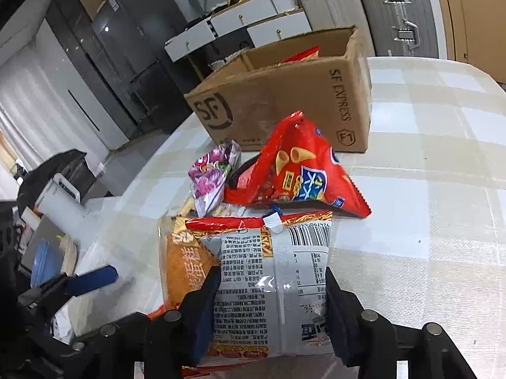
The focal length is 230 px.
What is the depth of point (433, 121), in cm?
19.8
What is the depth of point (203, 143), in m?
0.378
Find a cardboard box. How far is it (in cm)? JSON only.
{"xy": [239, 103], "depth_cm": 22.0}
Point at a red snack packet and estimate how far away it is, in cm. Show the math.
Position in the image: (297, 167)
Opposite edges: (297, 200), (306, 119)
Size in the image = √((306 - 297)² + (200 - 119)²) = 81 px
Physical size ≈ 5.8 cm
Depth = focal length × physical size / size in the image = 230 × 5.8 / 81 = 16.5 cm
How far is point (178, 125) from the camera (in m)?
1.950
